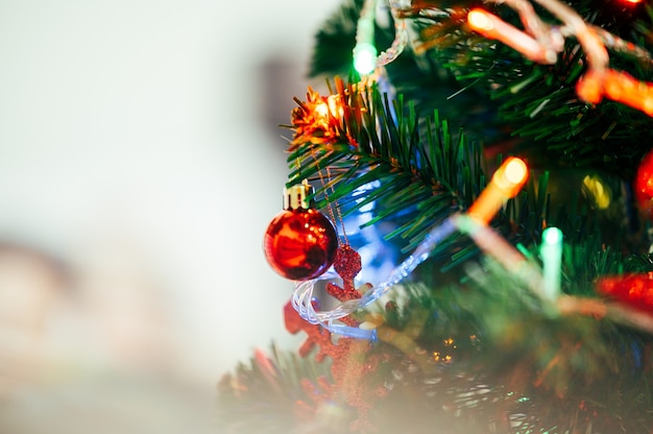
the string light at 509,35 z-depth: 0.31 meters
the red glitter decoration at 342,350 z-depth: 0.37 meters
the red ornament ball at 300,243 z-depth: 0.32 meters
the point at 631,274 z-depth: 0.31 meters
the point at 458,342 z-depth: 0.35 meters
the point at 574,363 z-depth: 0.32 meters
